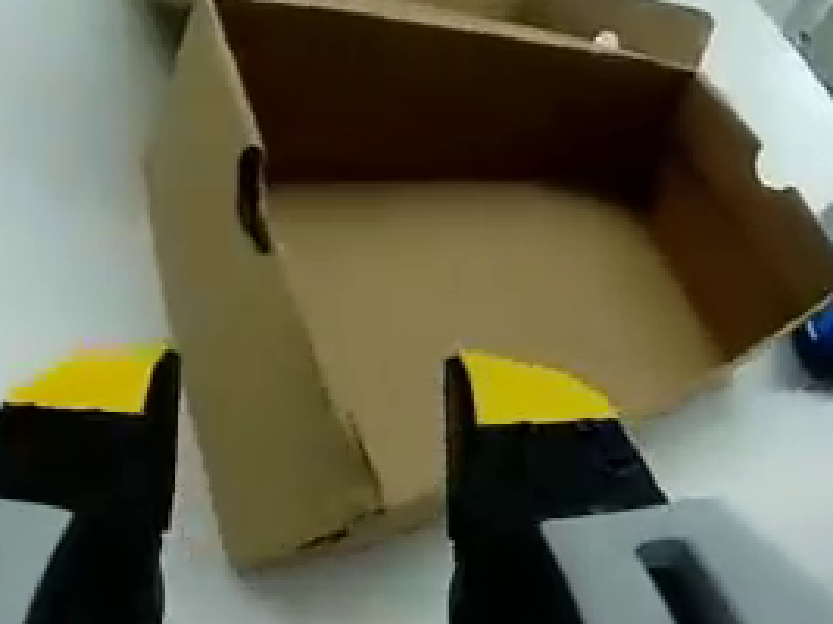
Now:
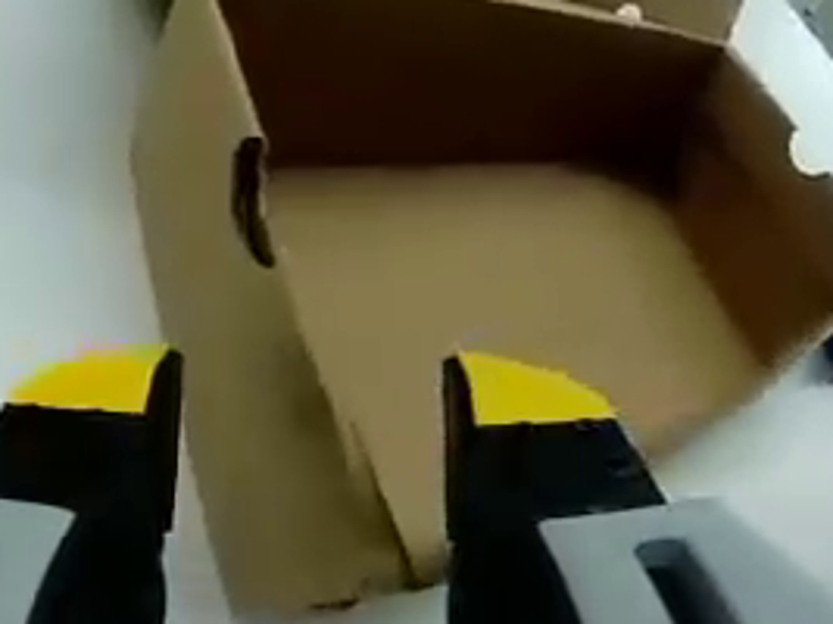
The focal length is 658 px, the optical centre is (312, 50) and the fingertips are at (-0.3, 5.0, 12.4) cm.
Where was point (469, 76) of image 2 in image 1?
[451, 99]
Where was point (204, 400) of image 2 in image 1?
[209, 380]
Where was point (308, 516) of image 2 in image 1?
[305, 482]
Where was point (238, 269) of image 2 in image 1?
[245, 267]
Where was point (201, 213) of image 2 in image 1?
[208, 220]
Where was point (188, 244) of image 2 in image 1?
[196, 248]
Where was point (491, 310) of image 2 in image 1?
[475, 314]
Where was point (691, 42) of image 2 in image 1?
[661, 67]
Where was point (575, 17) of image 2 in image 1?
[552, 45]
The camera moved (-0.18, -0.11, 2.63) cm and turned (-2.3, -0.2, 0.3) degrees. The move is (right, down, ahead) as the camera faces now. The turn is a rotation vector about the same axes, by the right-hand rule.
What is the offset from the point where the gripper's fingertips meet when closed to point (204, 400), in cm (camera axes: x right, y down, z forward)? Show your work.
Same point in image 1: (209, 380)
Lens distortion: too large to triangulate
Depth: about 14.4 cm
Right of the camera: about -2.7 cm
Down from the camera: about 8.6 cm
From the fingertips = (right, down, depth) - fingertips = (-2.7, 8.6, 14.4) - (-0.3, 5.0, 12.4) = (-2.4, 3.6, 2.0) cm
Between the fingers? no
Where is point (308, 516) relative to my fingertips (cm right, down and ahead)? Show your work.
Same point in image 1: (305, 482)
Lens distortion: too large to triangulate
Depth: about 9.3 cm
Right of the camera: about -0.1 cm
Down from the camera: about 8.1 cm
From the fingertips = (right, down, depth) - fingertips = (-0.1, 8.1, 9.3) - (-0.3, 5.0, 12.4) = (0.2, 3.1, -3.1) cm
Between the fingers? no
